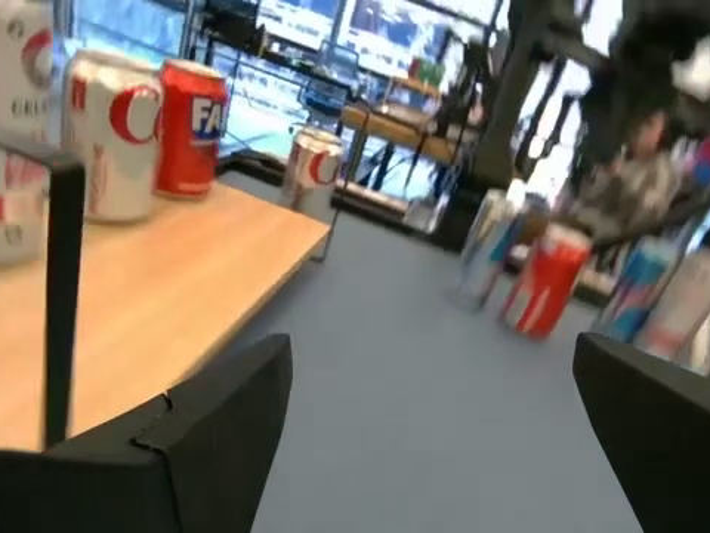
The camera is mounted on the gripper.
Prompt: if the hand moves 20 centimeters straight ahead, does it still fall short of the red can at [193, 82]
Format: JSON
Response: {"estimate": true}

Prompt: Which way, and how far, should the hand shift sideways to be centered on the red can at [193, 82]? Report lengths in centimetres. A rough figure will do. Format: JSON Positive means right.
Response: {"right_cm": -18}

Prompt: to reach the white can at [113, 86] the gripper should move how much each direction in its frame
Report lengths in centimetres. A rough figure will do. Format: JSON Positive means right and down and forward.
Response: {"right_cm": -20, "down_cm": -6, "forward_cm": 26}

